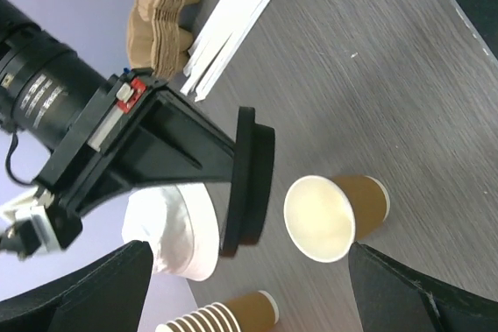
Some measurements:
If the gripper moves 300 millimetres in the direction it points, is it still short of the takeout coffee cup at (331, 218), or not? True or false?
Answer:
false
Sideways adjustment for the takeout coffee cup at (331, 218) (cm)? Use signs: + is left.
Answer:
-7.5
